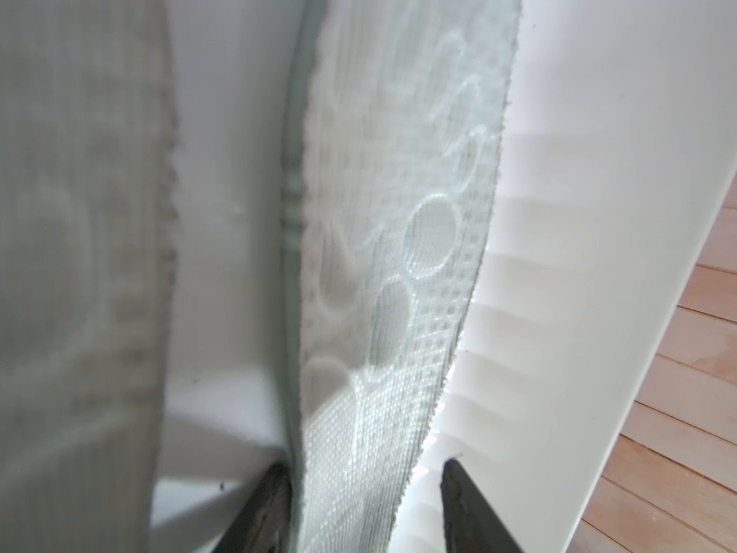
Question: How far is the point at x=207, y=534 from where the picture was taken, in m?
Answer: I'd say 0.076 m.

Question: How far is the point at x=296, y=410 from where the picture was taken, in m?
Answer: I'd say 0.077 m.

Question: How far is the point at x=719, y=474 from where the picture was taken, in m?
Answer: I'd say 0.414 m.

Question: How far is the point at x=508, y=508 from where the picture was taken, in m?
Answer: I'd say 0.146 m.

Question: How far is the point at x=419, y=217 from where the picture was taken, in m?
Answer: I'd say 0.083 m.

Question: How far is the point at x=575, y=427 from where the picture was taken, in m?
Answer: I'd say 0.127 m.

